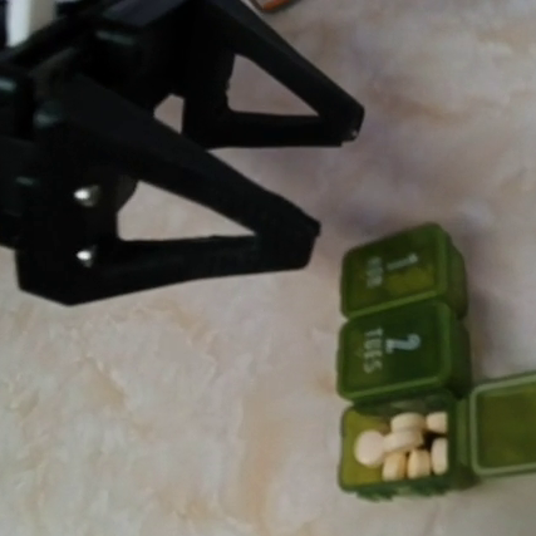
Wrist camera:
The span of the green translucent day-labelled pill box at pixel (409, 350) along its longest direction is 42 mm.
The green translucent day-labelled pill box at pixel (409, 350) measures 29 mm across.
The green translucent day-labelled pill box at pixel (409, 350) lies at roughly 196 mm from the camera.
